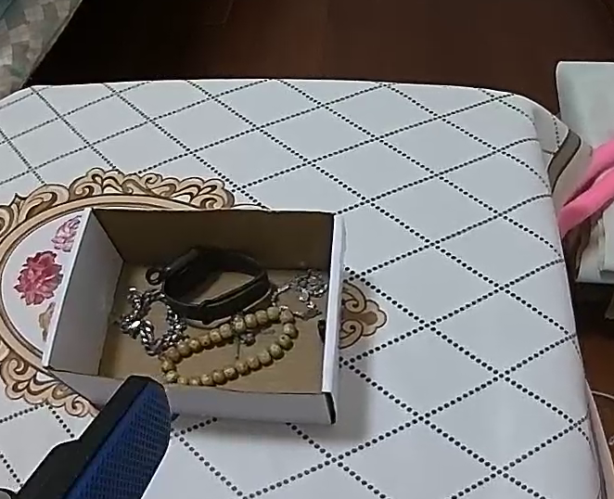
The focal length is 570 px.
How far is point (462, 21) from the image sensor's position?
127.7cm

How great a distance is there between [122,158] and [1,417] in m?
0.253

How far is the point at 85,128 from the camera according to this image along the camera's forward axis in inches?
20.88

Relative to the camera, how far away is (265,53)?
1252 millimetres

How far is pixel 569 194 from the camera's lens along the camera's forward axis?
582 millimetres

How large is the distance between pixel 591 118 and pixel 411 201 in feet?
1.792

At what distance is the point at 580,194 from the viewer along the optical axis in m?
0.737

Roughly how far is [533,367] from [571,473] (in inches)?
3.20

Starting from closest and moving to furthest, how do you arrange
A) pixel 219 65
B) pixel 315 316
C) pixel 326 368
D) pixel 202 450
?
pixel 326 368 < pixel 202 450 < pixel 315 316 < pixel 219 65

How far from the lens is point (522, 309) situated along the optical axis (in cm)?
39.8

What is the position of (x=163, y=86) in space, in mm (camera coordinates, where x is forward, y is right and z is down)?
(551, -149, -161)

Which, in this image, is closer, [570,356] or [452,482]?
[452,482]

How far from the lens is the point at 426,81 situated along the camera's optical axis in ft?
3.861

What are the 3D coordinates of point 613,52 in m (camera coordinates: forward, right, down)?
(1.202, 0.744, -0.488)

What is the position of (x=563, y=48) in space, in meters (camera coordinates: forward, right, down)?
(1.213, 0.605, -0.485)

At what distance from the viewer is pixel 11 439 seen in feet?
1.233

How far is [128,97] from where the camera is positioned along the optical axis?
0.547 meters

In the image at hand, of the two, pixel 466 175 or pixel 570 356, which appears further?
pixel 466 175

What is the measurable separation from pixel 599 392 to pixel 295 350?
24.03 inches

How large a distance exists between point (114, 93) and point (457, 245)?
374mm

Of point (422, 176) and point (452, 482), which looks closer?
point (452, 482)

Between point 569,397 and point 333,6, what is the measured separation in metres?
1.211

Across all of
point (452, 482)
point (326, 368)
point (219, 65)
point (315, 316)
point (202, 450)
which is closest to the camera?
point (326, 368)
